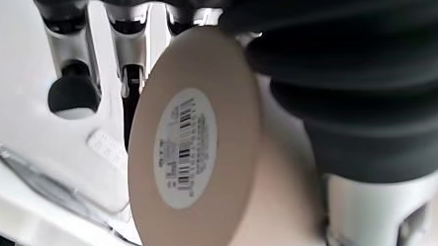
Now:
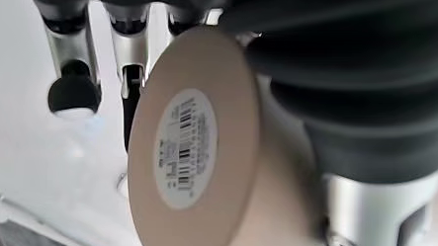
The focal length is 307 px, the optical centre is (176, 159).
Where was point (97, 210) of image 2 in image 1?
[71, 159]
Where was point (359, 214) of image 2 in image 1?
on the gripper
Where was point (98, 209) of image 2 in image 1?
[72, 158]
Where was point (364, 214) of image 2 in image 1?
on the gripper
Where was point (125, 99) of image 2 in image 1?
on the gripper
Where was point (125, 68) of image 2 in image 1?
on the gripper
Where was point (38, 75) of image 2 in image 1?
[25, 54]
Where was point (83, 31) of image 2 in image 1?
on the gripper
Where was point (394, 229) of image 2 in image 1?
on the gripper
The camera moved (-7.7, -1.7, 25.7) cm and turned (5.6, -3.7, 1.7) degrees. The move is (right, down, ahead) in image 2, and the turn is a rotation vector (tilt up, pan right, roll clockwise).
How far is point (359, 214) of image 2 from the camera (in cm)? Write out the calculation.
In image 1: it moves with the camera, so can't triangulate
Depth ≈ 7.9 cm
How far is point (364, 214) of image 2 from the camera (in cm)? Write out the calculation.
In image 1: it moves with the camera, so can't triangulate
Depth ≈ 7.8 cm
